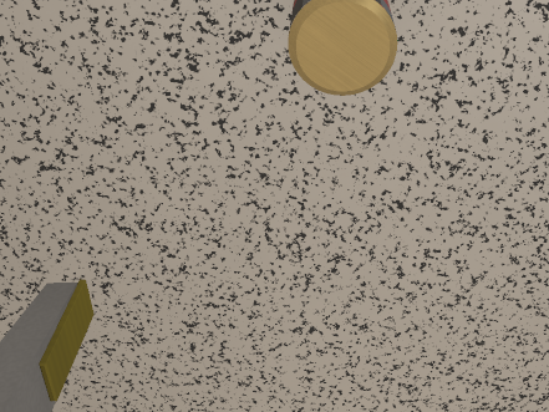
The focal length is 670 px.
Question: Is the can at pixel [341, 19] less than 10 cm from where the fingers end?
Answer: no

